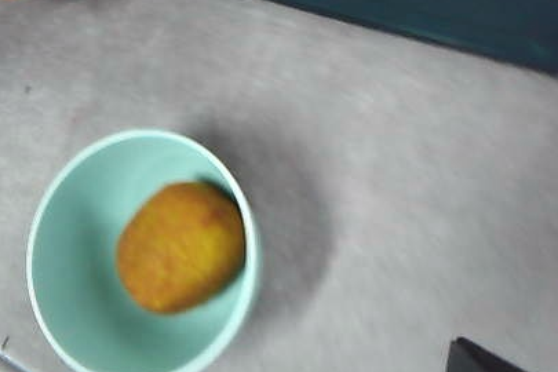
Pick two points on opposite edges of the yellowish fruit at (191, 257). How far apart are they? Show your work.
True size ≈ 5.6 cm
Edge pixels: (141, 207), (222, 288)
Size in pixels = √((222 - 141)² + (288 - 207)²) = 115 px
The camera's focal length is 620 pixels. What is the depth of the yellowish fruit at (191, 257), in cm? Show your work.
Depth = focal length × true size / size in pixels = 620 × 5.6 / 115 = 30.2 cm
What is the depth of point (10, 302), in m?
0.380
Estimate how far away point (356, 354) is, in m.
0.300
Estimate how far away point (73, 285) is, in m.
0.324
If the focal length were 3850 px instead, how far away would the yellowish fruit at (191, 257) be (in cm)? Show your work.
Depth = focal length × true size / size in pixels = 3850 × 5.6 / 115 = 187.5 cm
